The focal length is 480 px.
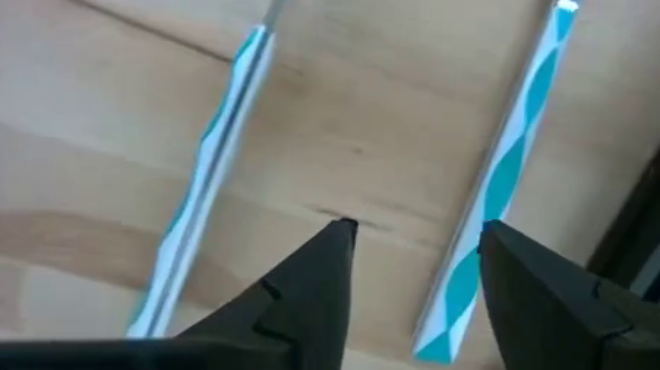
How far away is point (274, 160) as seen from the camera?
0.144 m

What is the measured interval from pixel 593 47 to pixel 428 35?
4.9 centimetres

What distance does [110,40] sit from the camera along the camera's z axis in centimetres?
13.1

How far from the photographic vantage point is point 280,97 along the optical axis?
0.449 ft

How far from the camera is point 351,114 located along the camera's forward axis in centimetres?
13.8

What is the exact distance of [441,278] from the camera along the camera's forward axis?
0.156 m

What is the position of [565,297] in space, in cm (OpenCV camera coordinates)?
(3.5, 1.7, 6.7)

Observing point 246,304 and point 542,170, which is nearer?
point 246,304

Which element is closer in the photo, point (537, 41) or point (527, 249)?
point (527, 249)

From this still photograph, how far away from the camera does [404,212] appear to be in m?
0.150

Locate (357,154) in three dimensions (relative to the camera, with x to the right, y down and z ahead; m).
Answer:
(0.009, -0.009, 0.143)

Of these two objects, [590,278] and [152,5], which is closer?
[590,278]

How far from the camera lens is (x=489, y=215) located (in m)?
0.141

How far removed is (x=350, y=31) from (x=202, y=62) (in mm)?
41

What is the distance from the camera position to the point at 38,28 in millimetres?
130

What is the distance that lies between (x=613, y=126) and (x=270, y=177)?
107mm

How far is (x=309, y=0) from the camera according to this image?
126 mm

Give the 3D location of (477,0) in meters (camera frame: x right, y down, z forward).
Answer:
(0.040, -0.050, 0.124)

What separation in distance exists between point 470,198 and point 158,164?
3.74 inches

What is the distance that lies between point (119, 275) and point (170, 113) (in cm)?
5.9

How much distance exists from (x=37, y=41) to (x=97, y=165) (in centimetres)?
3.6
